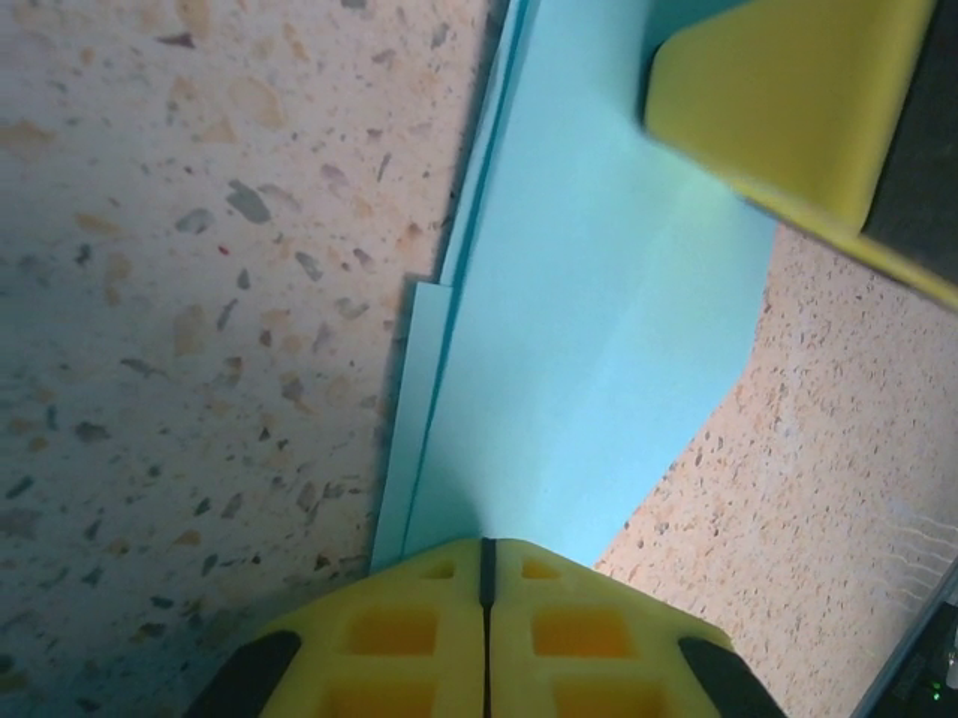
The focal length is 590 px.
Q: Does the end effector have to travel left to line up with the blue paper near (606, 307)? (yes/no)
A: no
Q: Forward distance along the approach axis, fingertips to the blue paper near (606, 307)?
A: 31 millimeters
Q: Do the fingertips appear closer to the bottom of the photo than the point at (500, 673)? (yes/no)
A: no
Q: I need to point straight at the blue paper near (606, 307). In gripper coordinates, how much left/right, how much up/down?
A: 21 millimeters right, then 33 millimeters up
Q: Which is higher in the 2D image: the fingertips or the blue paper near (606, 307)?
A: the blue paper near (606, 307)
